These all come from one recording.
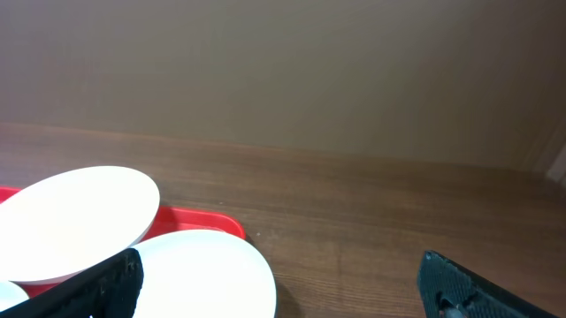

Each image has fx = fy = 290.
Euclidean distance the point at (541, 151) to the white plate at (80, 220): 82.8cm
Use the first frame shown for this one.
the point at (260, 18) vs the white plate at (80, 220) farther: the point at (260, 18)
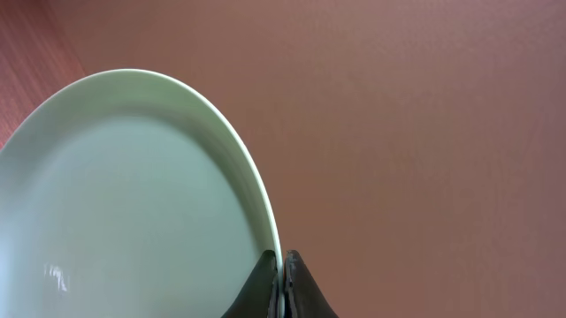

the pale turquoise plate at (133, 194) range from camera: 12.2cm
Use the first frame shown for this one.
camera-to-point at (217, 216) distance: 37.3cm
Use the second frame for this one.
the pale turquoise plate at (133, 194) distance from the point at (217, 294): 5.5cm
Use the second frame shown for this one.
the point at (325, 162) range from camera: 40.3cm
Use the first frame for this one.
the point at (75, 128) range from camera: 64.1cm
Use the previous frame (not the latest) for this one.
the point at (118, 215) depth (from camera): 37.1cm
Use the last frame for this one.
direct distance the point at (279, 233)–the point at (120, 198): 32.8cm
